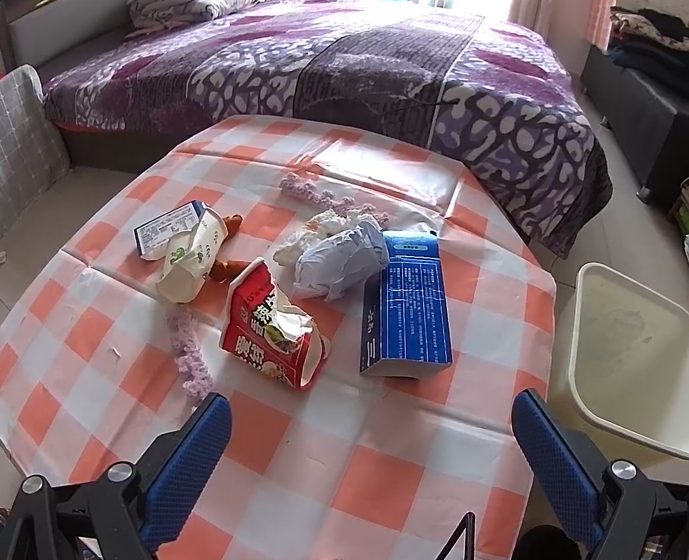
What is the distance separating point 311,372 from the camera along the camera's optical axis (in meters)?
0.295

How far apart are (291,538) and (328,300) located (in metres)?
0.208

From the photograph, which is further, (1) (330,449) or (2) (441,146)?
(2) (441,146)

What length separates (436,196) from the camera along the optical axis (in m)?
0.454

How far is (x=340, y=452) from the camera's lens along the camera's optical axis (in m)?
0.255

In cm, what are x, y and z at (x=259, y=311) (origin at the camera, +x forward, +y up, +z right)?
(27.3, -2.4, -6.6)

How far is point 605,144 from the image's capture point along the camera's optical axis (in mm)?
1225

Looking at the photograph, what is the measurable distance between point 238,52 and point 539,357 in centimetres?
84.4

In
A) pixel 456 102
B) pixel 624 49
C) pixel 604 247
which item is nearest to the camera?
pixel 456 102

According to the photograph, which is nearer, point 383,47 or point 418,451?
point 418,451

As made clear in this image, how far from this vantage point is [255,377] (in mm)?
297

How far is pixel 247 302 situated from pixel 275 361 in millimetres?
51

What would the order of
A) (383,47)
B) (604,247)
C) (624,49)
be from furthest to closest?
(624,49) > (604,247) > (383,47)

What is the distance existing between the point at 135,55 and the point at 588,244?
1.572 meters

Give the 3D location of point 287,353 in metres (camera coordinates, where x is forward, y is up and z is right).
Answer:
(0.261, -0.054, -0.042)

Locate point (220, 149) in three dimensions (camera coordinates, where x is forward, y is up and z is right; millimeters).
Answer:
(525, 208, -199)

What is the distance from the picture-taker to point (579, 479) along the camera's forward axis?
2.42 inches

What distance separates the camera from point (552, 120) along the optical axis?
48.1cm

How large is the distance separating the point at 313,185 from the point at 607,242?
844mm

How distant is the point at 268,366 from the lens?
28.2 cm

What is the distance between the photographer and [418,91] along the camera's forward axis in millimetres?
541

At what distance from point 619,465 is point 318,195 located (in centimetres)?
41.5

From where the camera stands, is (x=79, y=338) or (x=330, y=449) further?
(x=79, y=338)
